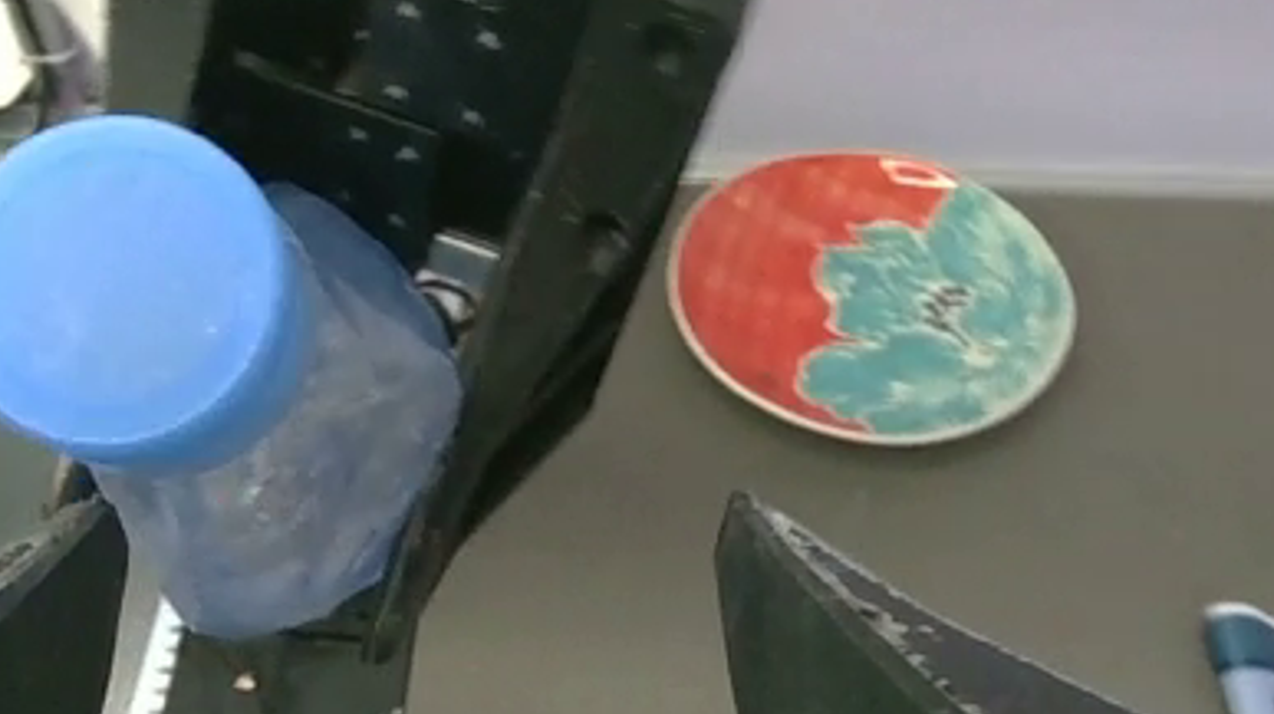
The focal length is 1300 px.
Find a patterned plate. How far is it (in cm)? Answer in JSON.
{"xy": [860, 294], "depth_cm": 73.5}
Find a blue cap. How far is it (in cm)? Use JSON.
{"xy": [120, 281], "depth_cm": 11.5}
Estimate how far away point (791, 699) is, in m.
0.120
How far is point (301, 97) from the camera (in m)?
0.229
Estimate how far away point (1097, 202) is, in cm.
78.3
